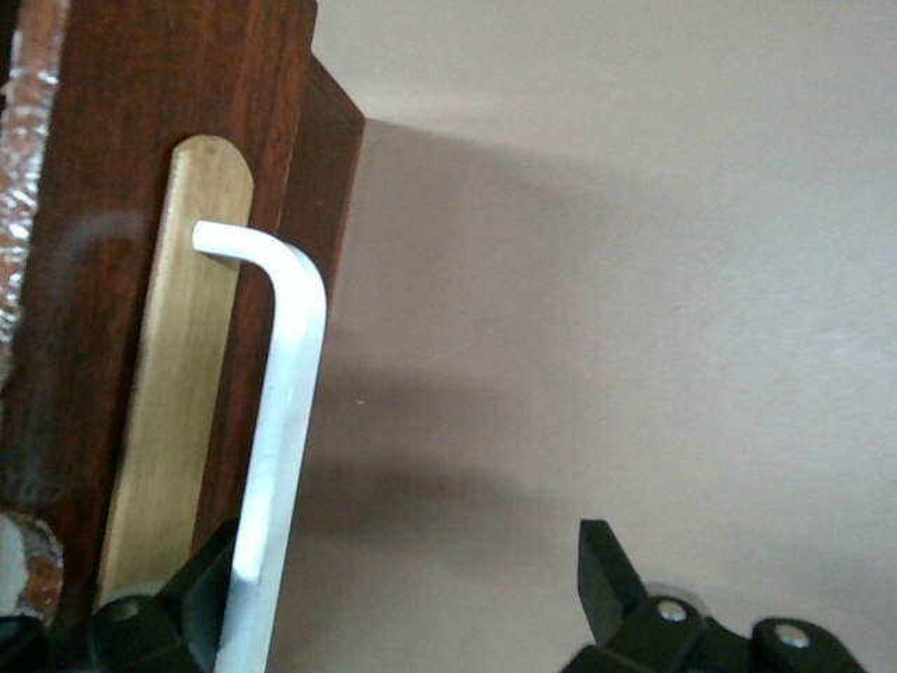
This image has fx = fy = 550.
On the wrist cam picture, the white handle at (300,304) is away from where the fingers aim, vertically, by 2.9 in up.
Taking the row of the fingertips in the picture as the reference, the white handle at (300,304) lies above it.
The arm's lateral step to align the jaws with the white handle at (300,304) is 0.9 in left.
